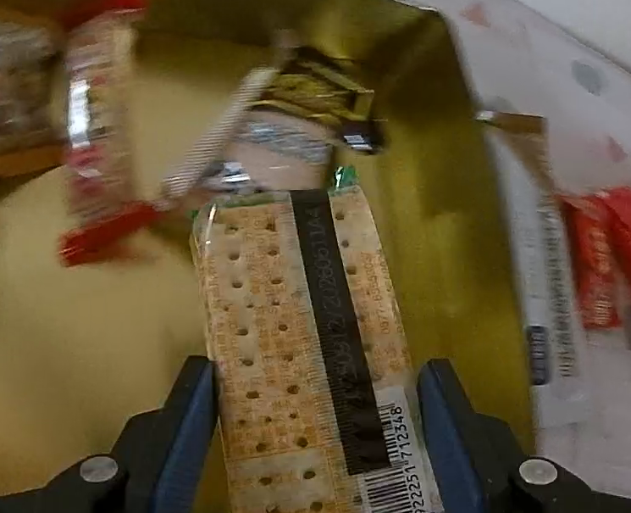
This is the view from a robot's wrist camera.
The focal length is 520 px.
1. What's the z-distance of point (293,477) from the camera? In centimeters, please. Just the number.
10.6
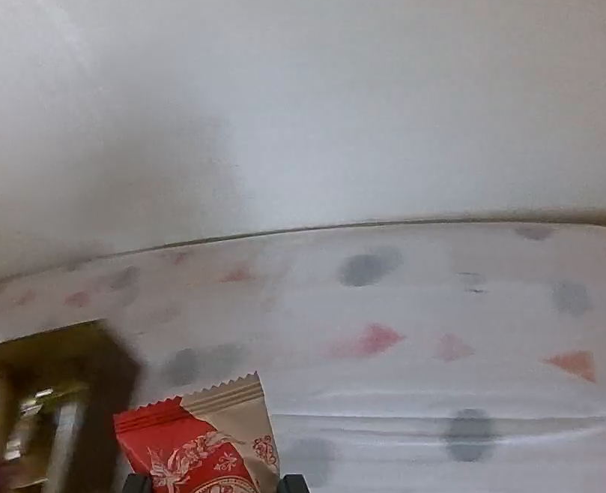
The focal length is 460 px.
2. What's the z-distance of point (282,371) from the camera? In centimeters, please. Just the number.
28.2
